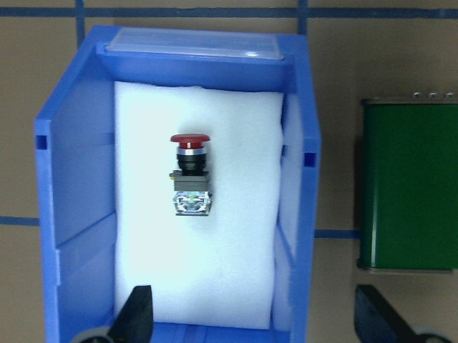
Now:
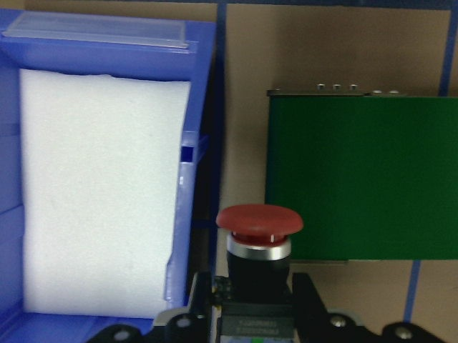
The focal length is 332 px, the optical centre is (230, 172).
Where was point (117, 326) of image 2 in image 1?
on the gripper
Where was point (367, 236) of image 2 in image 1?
out of view
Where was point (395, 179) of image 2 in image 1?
out of view
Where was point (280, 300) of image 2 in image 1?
on the gripper
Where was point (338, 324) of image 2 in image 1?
on the gripper
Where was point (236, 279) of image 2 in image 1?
on the gripper
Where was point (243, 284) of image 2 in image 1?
on the gripper
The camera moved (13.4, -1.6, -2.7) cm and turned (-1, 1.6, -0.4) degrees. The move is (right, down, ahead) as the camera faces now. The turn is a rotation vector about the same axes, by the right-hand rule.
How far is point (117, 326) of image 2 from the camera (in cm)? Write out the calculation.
In image 1: it moves with the camera, so can't triangulate
Depth ≈ 10.7 cm
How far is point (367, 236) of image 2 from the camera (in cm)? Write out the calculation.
In image 1: out of view, so can't triangulate
Depth ≈ 31.1 cm
